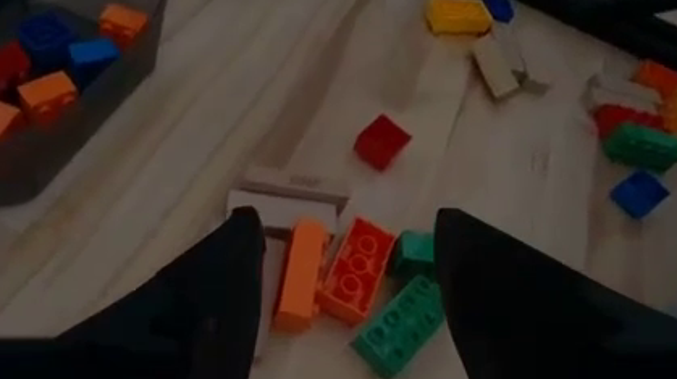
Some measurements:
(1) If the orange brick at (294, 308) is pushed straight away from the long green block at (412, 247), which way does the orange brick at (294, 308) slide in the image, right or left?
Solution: Left
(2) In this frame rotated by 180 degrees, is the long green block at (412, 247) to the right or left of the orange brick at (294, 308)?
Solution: Left
